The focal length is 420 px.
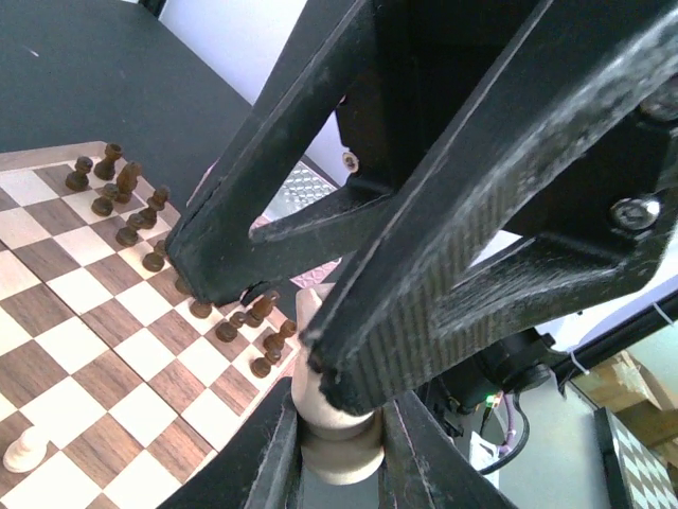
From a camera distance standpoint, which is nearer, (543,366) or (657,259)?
(657,259)

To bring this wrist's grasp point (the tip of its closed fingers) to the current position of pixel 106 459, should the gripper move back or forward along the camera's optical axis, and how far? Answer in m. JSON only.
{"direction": "forward", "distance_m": 0.128}

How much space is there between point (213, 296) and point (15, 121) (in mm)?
423

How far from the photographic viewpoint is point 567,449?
0.62 m

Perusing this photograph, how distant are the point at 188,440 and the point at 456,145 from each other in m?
0.27

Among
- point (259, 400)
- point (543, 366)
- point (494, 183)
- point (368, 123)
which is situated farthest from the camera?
point (543, 366)

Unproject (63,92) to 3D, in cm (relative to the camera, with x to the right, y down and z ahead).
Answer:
(-29.5, -17.5, 43.6)

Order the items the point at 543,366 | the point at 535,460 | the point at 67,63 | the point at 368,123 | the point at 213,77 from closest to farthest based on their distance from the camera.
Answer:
the point at 368,123 < the point at 543,366 < the point at 67,63 < the point at 535,460 < the point at 213,77

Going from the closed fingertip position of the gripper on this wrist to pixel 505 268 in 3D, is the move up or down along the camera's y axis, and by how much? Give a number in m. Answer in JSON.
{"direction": "up", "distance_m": 0.031}

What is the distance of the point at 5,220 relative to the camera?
10.87 inches

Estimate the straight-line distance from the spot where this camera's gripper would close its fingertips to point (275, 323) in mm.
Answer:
286

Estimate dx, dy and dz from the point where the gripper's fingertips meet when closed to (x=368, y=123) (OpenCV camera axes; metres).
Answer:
(0.006, -0.066, 0.008)

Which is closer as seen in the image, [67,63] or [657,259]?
[657,259]

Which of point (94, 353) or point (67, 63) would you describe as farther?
point (67, 63)

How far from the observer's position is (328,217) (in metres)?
0.09

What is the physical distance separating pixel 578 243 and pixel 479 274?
2.7 centimetres

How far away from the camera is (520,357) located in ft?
1.38

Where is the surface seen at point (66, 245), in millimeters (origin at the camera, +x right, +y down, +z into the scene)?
(-195, -8, 292)

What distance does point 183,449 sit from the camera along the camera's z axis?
0.827ft

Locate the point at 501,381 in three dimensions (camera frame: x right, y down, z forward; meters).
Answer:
(0.170, 0.131, 0.436)

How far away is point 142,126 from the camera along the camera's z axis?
1.590 feet

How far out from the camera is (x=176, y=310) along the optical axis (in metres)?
0.32

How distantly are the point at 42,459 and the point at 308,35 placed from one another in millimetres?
241

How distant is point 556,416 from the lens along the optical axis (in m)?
0.68

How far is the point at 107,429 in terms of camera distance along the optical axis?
23.3cm

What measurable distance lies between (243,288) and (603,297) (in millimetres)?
70

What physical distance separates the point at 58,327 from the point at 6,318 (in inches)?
1.03
